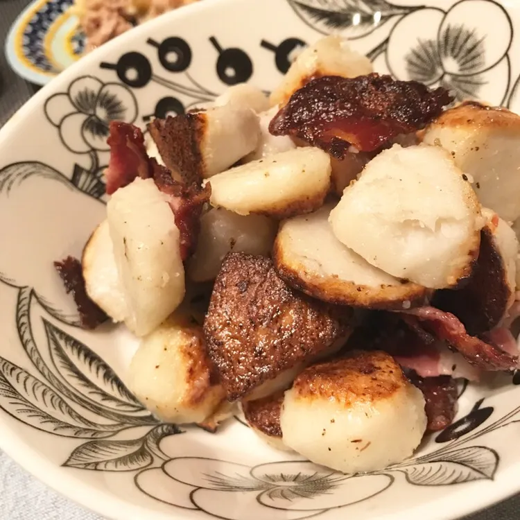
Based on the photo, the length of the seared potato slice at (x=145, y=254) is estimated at 4.2 centimeters.
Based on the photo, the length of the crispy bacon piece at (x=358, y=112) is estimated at 5.2 centimeters.
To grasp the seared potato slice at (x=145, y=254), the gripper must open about 1.8 centimeters.
